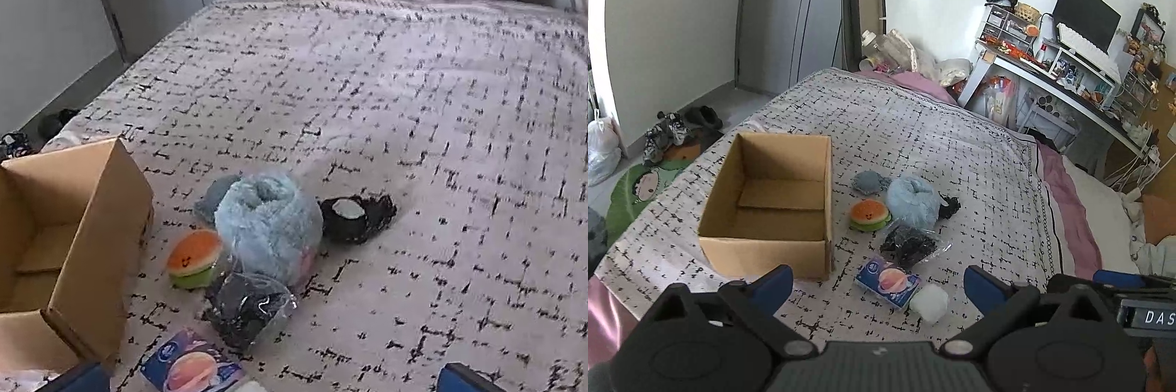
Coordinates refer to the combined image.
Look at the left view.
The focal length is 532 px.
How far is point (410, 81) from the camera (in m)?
0.587
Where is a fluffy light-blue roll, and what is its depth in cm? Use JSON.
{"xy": [269, 221], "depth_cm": 38.3}
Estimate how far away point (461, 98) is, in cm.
53.3
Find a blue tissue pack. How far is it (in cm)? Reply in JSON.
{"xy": [191, 377], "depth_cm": 34.7}
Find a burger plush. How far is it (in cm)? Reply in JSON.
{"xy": [195, 257], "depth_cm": 42.3}
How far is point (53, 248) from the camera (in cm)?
50.7
